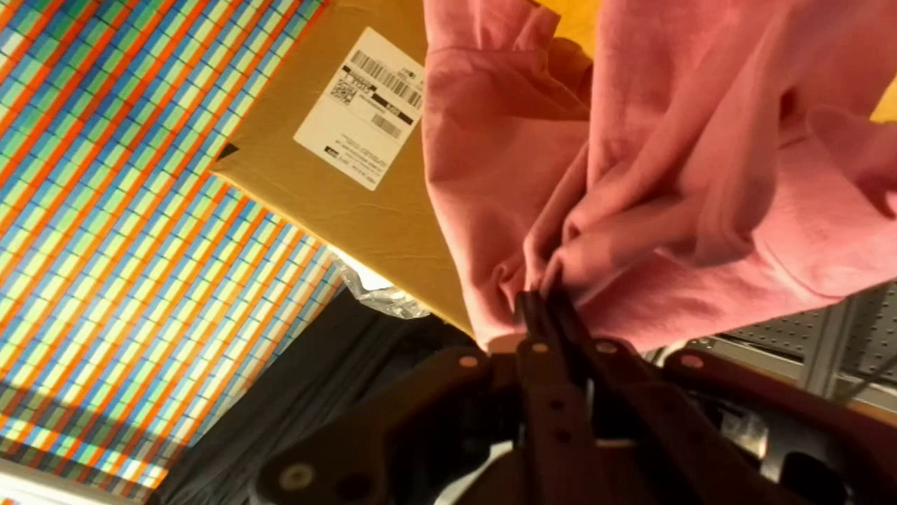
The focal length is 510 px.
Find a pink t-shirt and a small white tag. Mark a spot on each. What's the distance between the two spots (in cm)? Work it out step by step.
Pink t-shirt: at (661, 179), depth ≈ 16.1 cm
Small white tag: at (359, 123), depth ≈ 56.1 cm
Offset across the image ≈ 20.5 cm
Depth offset = 56.1 - 16.1 = 40.0 cm
Straight-line distance = √(offset across the image² + depth offset²) = √(20.5² + 40.0²) = 44.9 cm
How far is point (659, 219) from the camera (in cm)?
15.3
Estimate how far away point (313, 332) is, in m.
1.07
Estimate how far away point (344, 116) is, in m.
0.56
